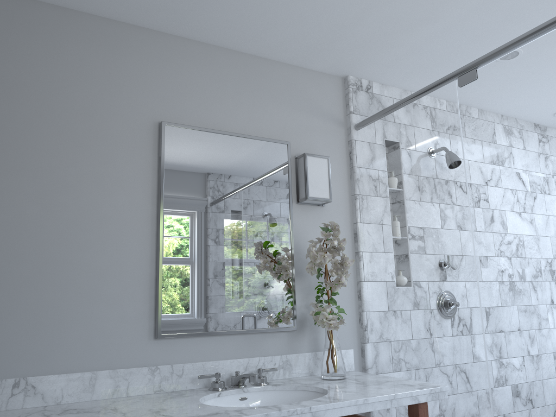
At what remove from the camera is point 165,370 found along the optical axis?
204 cm

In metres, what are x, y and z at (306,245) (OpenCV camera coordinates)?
(0.15, 0.19, 2.53)

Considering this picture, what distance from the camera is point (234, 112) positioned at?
8.09 feet

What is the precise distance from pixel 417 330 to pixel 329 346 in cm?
296

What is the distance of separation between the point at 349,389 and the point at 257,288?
0.63 meters

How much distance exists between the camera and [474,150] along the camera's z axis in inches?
236

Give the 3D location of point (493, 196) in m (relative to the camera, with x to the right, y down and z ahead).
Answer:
(2.51, -0.14, 5.60)

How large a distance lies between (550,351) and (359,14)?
155 inches

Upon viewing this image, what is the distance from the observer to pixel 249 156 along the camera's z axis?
2.43 m

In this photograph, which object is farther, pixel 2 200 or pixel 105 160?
pixel 105 160

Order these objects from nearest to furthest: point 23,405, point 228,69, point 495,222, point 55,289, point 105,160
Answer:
point 23,405 < point 55,289 < point 105,160 < point 228,69 < point 495,222

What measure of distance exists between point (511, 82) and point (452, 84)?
0.73 m

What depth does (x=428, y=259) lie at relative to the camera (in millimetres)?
5327

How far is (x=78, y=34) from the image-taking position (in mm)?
2148

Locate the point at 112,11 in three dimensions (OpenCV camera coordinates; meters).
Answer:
(-0.75, -0.89, 2.18)

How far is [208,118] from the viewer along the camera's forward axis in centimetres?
239

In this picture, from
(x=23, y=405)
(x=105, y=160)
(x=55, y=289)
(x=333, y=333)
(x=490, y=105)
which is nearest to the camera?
(x=23, y=405)

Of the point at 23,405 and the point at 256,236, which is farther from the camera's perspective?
the point at 256,236

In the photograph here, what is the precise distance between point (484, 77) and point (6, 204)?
5.76 meters

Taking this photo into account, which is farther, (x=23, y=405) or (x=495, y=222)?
(x=495, y=222)

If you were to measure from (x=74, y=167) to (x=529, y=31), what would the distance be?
6.28 feet

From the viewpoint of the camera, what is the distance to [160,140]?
2.22m

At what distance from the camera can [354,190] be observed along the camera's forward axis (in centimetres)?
272
